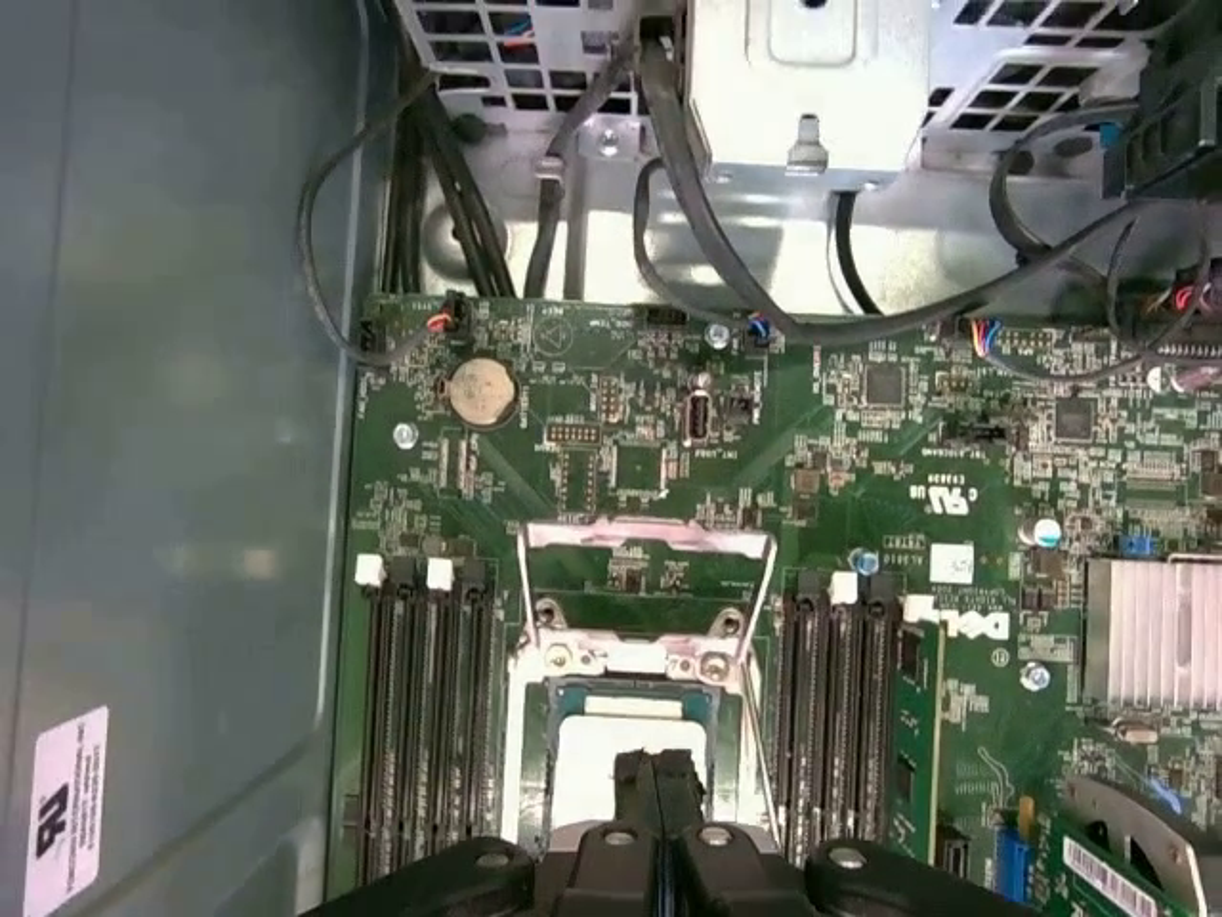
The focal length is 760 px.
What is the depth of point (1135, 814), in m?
0.178
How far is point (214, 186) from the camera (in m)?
0.155
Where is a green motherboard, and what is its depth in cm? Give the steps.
Location: (982, 505)
Endpoints: (343, 595), (1122, 615)
Size in pixels = sqrt((1122 - 343)^2 + (615 - 595)^2) = 779 px
Actual size: about 23.0 cm
Depth = focal length * actual size / size in pixels = 760 * 23.0 / 779 = 22.4 cm
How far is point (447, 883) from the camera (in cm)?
9.2
